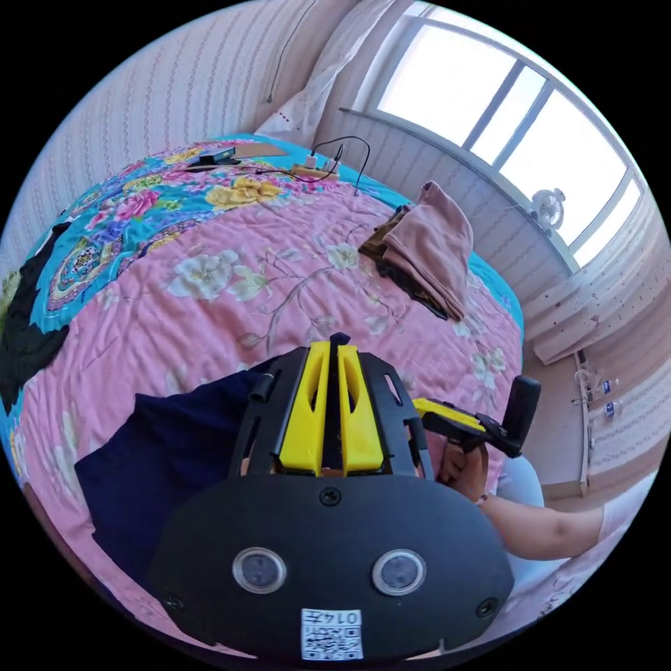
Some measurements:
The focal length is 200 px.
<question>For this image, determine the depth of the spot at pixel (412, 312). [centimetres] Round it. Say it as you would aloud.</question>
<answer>Thirty-nine centimetres.</answer>
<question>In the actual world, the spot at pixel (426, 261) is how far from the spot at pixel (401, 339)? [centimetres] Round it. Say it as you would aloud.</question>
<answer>Twenty-two centimetres.</answer>
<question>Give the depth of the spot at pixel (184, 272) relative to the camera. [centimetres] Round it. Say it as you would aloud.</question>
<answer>Twenty-seven centimetres.</answer>
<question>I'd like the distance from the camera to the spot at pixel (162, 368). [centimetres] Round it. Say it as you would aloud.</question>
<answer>Twenty centimetres.</answer>
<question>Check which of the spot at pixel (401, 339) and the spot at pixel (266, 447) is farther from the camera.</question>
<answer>The spot at pixel (401, 339).</answer>
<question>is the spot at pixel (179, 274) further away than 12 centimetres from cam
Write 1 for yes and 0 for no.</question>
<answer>1</answer>
